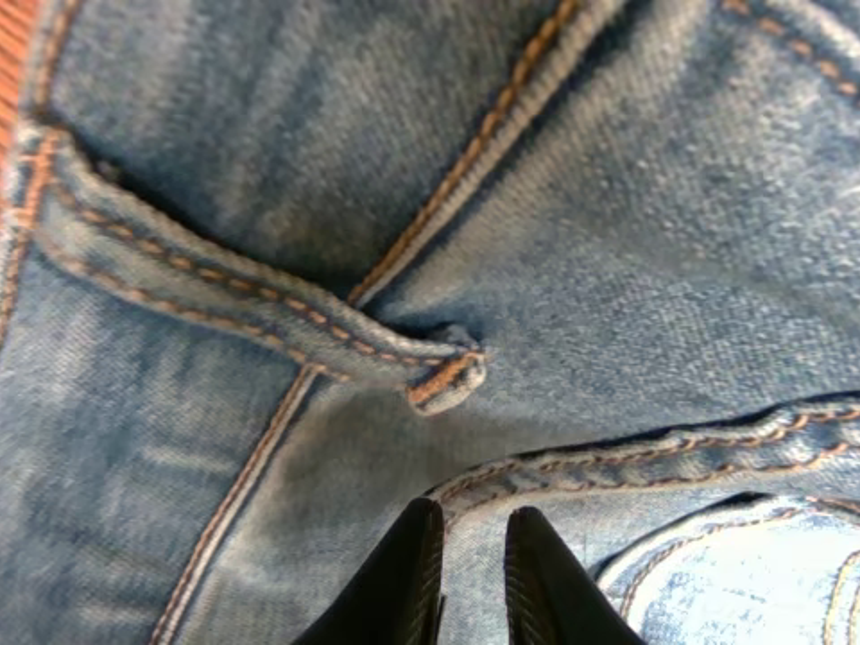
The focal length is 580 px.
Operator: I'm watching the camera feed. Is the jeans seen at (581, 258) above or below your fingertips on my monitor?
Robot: above
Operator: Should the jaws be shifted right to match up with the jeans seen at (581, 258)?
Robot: yes
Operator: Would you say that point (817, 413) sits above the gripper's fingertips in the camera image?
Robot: yes
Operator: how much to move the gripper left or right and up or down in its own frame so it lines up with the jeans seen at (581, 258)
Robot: right 0.02 meters; up 0.03 meters
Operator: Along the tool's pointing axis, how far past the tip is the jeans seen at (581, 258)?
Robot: approx. 0.05 meters
